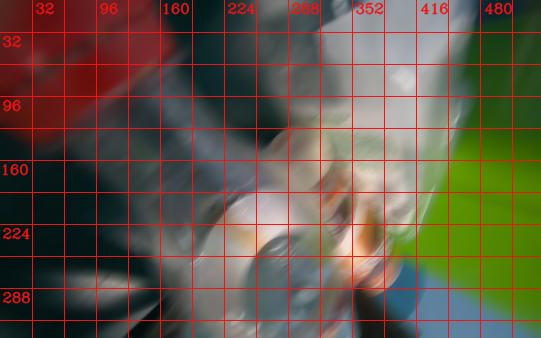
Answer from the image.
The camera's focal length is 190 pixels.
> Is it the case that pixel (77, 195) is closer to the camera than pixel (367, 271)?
yes
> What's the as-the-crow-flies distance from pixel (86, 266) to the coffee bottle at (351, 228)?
4.8 inches
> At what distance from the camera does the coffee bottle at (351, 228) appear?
4.3 inches
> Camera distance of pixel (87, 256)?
2.6 inches
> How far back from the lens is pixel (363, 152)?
3.4 inches
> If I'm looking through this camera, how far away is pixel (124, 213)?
2.8 inches
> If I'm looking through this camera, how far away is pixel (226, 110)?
3.3 inches
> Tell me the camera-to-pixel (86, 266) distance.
2.7 inches
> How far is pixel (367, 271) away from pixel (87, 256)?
5.9 inches
